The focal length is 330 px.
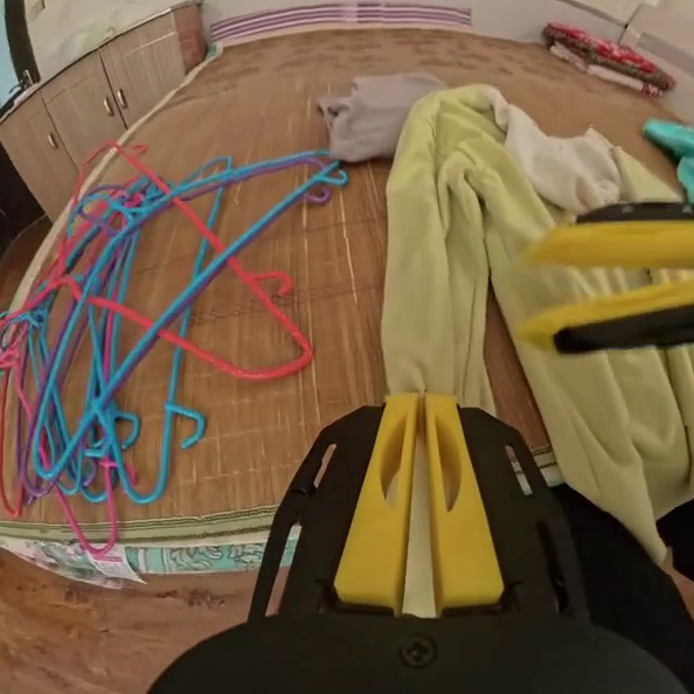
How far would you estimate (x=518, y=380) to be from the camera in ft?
0.78

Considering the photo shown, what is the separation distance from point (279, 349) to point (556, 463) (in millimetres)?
238

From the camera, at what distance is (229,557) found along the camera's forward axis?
208 millimetres

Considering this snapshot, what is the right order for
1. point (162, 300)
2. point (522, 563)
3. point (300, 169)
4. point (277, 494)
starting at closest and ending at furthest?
point (522, 563) < point (277, 494) < point (162, 300) < point (300, 169)

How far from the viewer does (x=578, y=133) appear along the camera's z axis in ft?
1.70

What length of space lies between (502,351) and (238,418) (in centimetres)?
21.9

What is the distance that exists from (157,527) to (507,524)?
260 mm

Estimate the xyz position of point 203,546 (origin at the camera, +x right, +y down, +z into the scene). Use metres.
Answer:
(-0.114, 0.139, 0.208)

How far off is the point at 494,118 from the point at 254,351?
44.4cm

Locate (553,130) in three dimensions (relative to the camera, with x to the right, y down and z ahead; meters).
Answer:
(0.382, -0.465, 0.511)

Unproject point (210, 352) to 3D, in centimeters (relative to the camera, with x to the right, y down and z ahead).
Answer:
(-12.1, 0.2, 28.7)

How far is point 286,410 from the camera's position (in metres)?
0.25

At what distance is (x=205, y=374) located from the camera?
0.28 metres

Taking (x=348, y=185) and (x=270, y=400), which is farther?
(x=348, y=185)

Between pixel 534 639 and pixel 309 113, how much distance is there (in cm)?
72.4

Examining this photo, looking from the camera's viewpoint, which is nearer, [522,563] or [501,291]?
[522,563]

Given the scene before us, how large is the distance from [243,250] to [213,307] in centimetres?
7.6

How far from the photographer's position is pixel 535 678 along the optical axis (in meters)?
0.03

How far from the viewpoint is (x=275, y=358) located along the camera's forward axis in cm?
27.5

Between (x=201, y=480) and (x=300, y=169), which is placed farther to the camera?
(x=300, y=169)

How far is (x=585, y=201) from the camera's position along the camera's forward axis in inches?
12.37

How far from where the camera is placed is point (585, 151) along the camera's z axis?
1.293 ft

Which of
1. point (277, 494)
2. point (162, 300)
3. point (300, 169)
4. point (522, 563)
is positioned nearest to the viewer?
point (522, 563)
